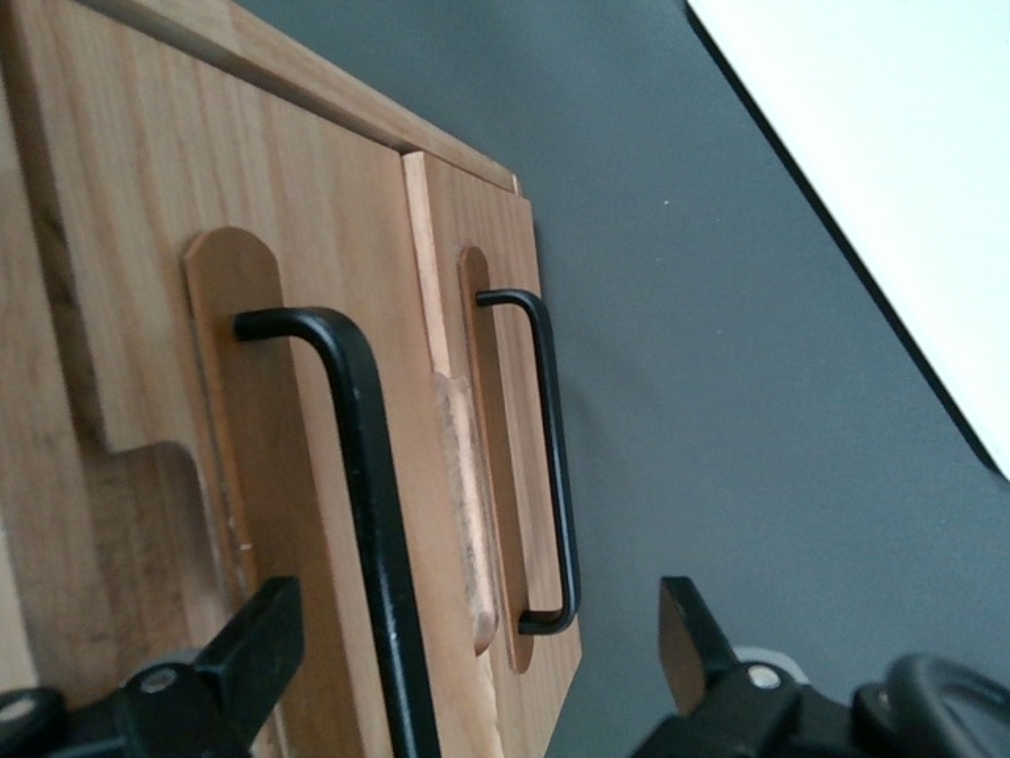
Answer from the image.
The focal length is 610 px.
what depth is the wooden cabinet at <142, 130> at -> 135 mm
